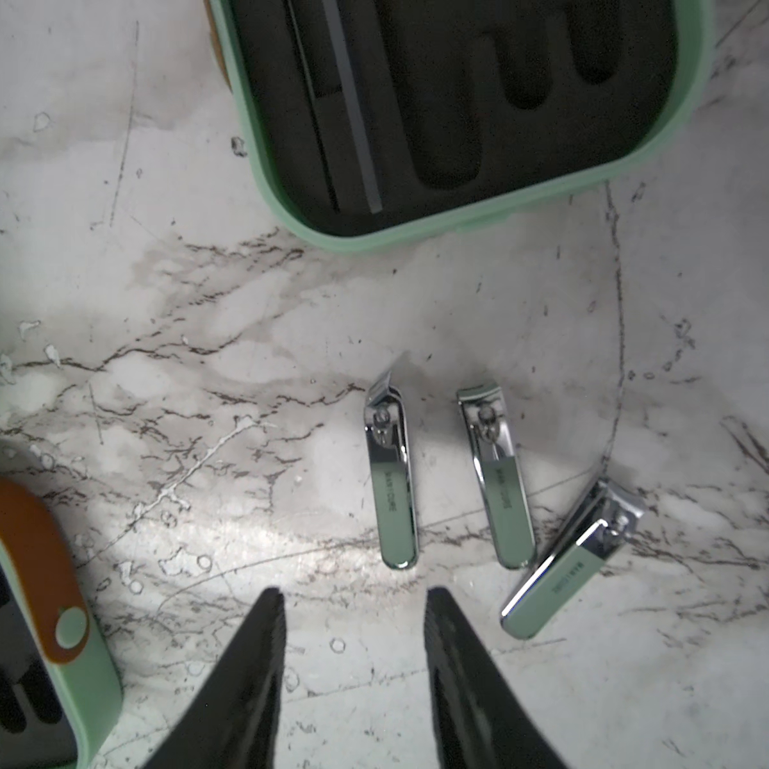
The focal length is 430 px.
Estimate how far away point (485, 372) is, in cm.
13.0
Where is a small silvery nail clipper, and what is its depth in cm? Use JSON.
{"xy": [605, 519], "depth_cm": 12.1}
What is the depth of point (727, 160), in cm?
11.4
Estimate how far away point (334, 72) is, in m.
0.107
